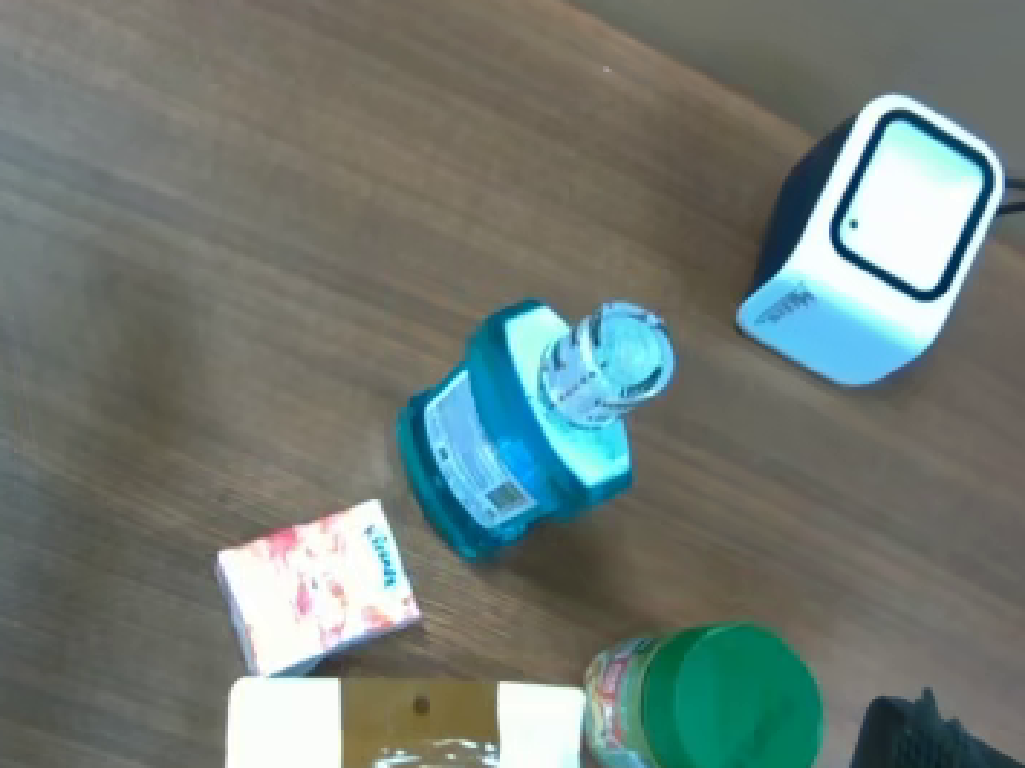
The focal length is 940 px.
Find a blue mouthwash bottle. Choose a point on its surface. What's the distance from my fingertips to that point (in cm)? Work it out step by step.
Where the fingertips would meet: at (376, 751), depth ≈ 9.5 cm
Blue mouthwash bottle: at (509, 431), depth ≈ 32.6 cm
Ahead = object depth − fingertip depth = 32.6 − 9.5 = 23.1 cm
Right of the fingertips ≈ 4.4 cm
Down from the fingertips ≈ -3.0 cm
Straight-line distance = √(ahead² + right² + down²) = √(23.1² + 4.4² + (-3.0)²) = 23.7 cm
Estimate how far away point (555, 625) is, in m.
0.43
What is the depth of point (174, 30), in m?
0.48
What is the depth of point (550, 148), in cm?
51.6
